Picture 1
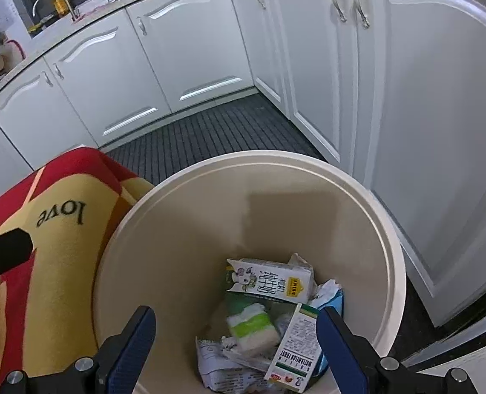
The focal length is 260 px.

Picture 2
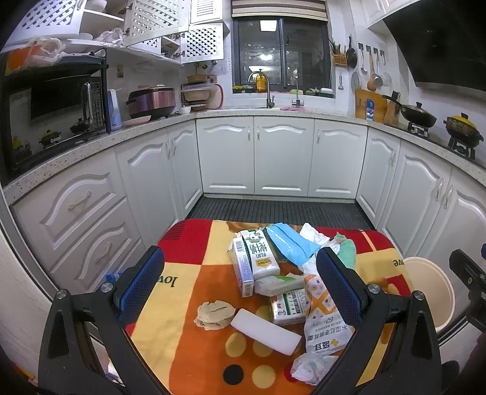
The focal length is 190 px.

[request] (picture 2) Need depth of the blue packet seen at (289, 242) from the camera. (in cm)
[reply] 33.8
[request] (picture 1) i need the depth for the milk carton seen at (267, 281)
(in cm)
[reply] 33.7
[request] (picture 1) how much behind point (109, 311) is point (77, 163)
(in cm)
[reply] 6.4
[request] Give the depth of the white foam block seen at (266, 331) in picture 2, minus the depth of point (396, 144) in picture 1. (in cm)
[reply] -26.5
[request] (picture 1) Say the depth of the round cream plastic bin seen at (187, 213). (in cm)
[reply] 30.0
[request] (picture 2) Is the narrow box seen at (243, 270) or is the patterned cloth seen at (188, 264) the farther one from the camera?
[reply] patterned cloth
